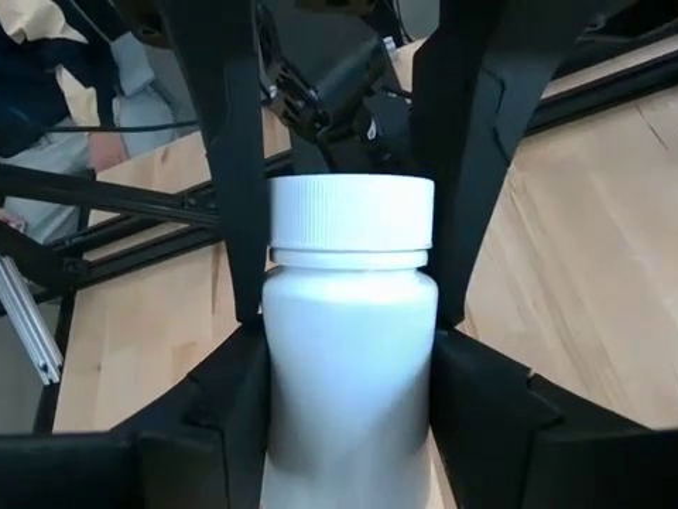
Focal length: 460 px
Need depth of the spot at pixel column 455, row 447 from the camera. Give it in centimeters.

Looks like 8.6 cm.

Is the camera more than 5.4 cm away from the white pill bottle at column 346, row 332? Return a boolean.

true

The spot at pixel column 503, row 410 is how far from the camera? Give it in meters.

Estimated at 0.069 m.

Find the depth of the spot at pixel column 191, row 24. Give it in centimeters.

8.0 cm, roughly.

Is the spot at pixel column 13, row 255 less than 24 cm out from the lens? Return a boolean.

false

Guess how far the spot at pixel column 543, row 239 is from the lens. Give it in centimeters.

About 37.2 cm.

